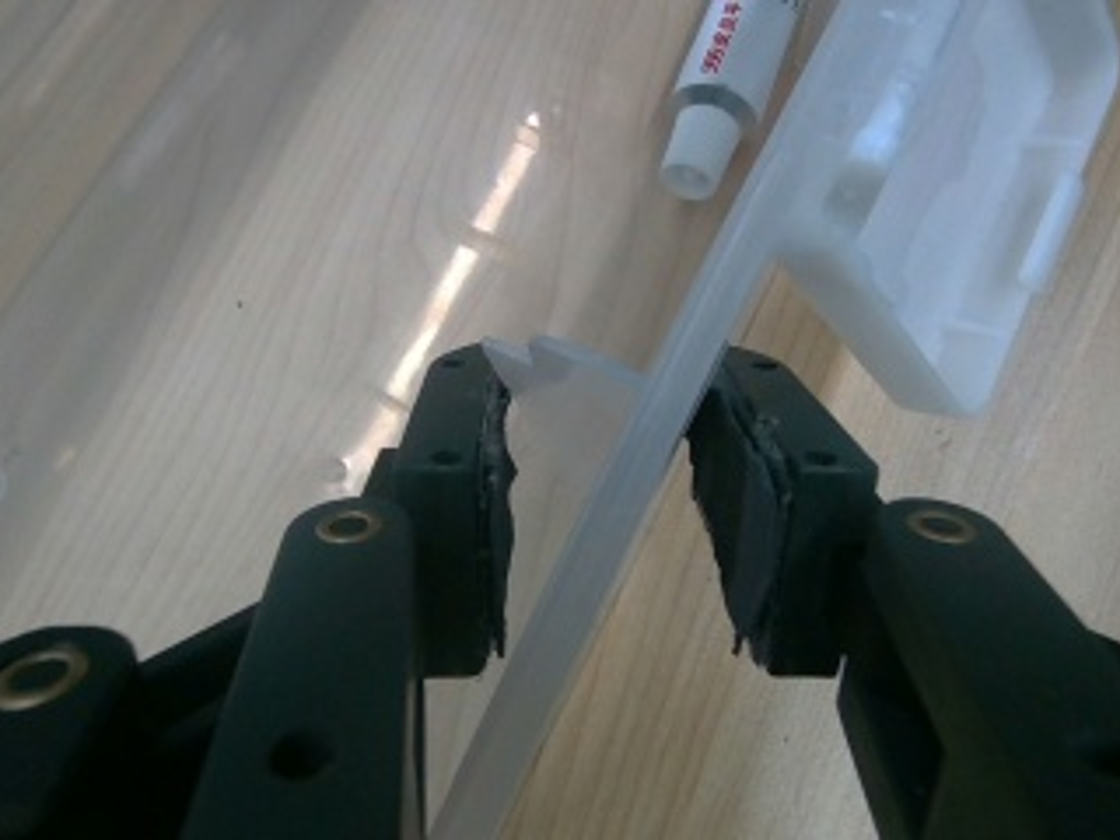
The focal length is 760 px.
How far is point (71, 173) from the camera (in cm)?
20.7
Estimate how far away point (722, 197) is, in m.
0.183
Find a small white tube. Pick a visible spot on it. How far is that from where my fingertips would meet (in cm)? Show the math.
Where the fingertips would meet: at (617, 434), depth ~ 11.2 cm
Small white tube: at (726, 78), depth ~ 16.5 cm
Forward = object depth - fingertip depth = 16.5 - 11.2 = 5.3 cm
Right of the fingertips ~ 2.9 cm
Down from the fingertips ~ -7.7 cm
Straight-line distance = sqrt(forward**2 + right**2 + down**2) = sqrt(5.3**2 + 2.9**2 + (-7.7)**2) = 9.8 cm
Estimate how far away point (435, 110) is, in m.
0.199
